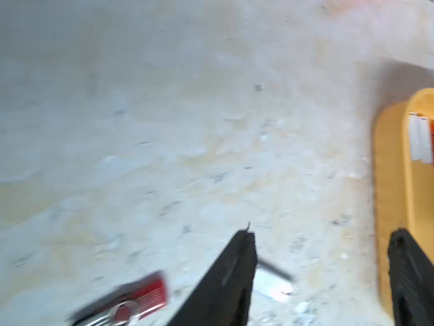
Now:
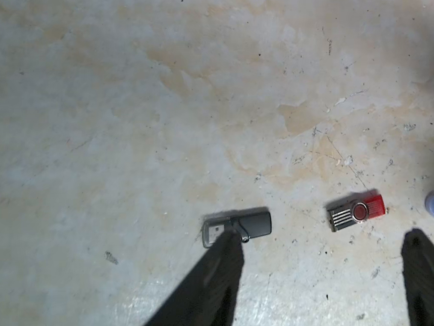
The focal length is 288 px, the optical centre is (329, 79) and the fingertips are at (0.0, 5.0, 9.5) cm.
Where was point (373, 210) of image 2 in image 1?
[148, 304]
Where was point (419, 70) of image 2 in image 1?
[234, 103]
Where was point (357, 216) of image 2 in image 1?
[116, 322]
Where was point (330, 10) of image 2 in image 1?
[95, 32]
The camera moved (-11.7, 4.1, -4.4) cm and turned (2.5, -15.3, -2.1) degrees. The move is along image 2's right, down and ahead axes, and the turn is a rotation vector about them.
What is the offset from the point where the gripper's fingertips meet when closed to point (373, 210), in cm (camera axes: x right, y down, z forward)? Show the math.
In image 1: (148, 304)
Lens distortion: small
Corrected for the turn = (148, 304) rotated by (-2.5, 15.3, 2.1) degrees = (231, 291)
Parallax in x = 231 - 373 = -142 px
Pixels from centre = 231 - 329 = -98 px
Depth = (focal length × move right - pixels from centre × move ahead) / parallax = (288 × (-11.7) - (-98) × (-4.4)) / (-142) = (-3369.6 - 431.2) / (-142) = -3800.8 / (-142) = 26.8 cm
Right of the camera ≈ 4.1 cm
Down from the camera ≈ 11.4 cm
From the fingertips = (right, down, depth) - fingertips = (4.1, 11.4, 26.8) - (0.0, 5.0, 9.5) = (4.1, 6.4, 17.3) cm
Between the fingers? no
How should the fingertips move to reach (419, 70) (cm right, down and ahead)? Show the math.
In image 1: (234, 103)
Lens distortion: small
Corrected for the turn = (234, 103) rotated by (-2.5, 15.3, 2.1) degrees = (313, 112)
Parallax in x = 313 - 419 = -106 px
Pixels from centre = 313 - 329 = -16 px
Depth = (focal length × move right - pixels from centre × move ahead) / parallax = (288 × (-11.7) - (-16) × (-4.4)) / (-106) = (-3369.6 - 70.4) / (-106) = -3440 / (-106) = 32.5 cm
Right of the camera = (x - centre x) × depth / focal length = (419 - 329) × 32.5 / 288 = 10.2 cm
Down from the camera = (y - centre y) × depth / focal length = (70 - 79) × 32.5 / 288 = -1.0 cm
From the fingertips = (right, down, depth) - fingertips = (10.2, -1.0, 32.5) - (0.0, 5.0, 9.5) = (10.2, -6.0, 23.0) cm
Between the fingers? no
